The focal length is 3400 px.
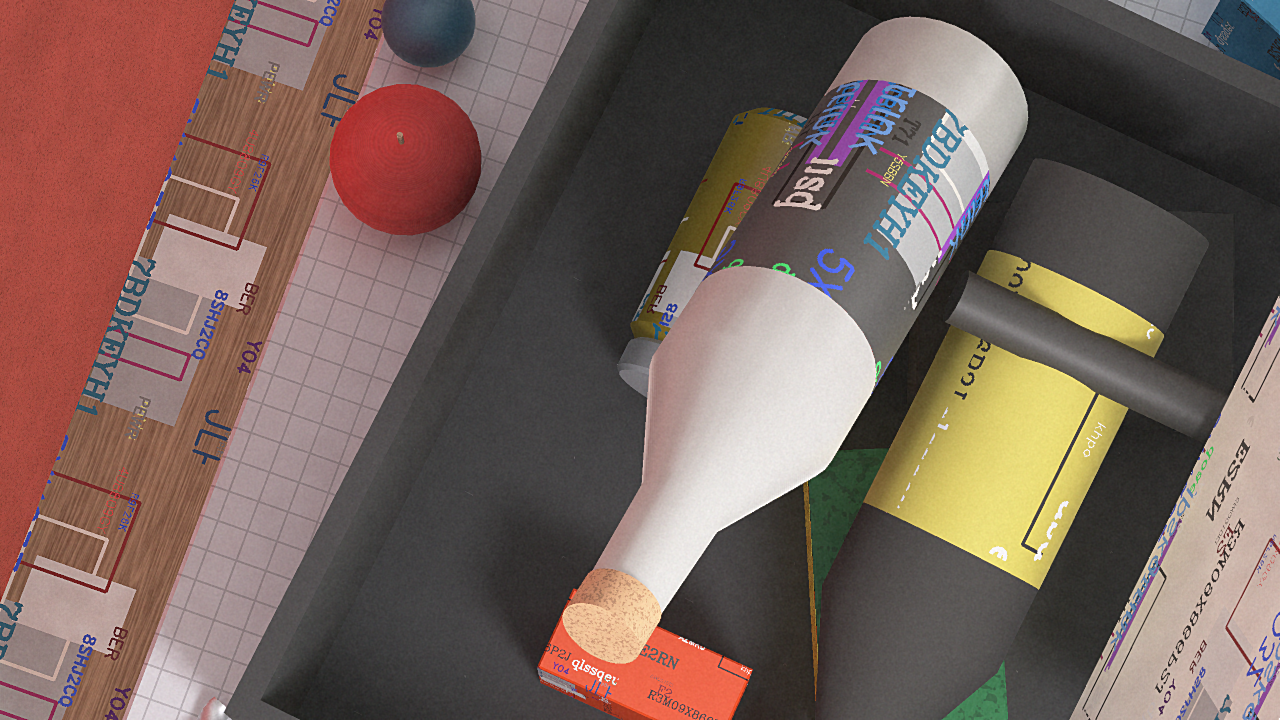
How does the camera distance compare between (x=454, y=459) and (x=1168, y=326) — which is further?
(x=454, y=459)

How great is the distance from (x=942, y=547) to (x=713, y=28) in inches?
11.04

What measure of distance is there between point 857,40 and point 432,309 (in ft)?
0.831

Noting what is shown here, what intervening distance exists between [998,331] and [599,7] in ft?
0.667

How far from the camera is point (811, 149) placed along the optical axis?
1290mm

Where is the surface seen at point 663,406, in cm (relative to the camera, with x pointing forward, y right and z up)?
(122.2, 0.8, -1.7)

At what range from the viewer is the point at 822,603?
131.9 cm

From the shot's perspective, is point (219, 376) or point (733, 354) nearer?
point (733, 354)

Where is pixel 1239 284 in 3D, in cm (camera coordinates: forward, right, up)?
(142.9, 25.2, 3.2)

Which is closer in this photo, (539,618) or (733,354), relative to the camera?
(733,354)

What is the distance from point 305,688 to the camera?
1379 mm

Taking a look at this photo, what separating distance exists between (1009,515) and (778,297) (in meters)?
0.134

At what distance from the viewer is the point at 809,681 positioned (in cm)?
139.5

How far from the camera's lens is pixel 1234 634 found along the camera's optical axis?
118.6cm

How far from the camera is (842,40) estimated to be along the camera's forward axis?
144.9 centimetres

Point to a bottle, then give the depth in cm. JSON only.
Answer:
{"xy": [805, 307], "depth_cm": 123.1}

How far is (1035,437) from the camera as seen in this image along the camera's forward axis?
1288 mm

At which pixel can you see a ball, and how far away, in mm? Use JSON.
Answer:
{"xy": [428, 30], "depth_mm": 1413}

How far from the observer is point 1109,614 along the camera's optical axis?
140.1 centimetres
